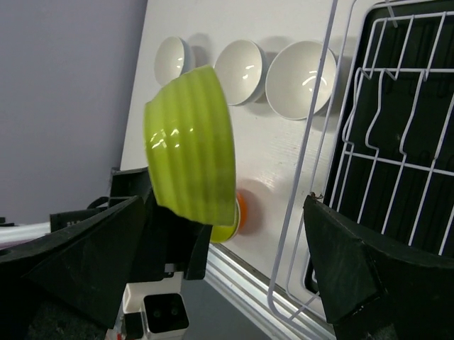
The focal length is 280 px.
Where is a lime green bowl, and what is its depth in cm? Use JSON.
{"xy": [188, 134], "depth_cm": 14.9}
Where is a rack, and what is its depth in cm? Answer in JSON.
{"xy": [369, 71], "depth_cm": 35.5}
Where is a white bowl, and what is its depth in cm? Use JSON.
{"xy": [240, 66], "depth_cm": 53.3}
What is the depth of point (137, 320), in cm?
26.6
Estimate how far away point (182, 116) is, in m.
0.153
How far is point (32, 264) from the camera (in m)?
0.069
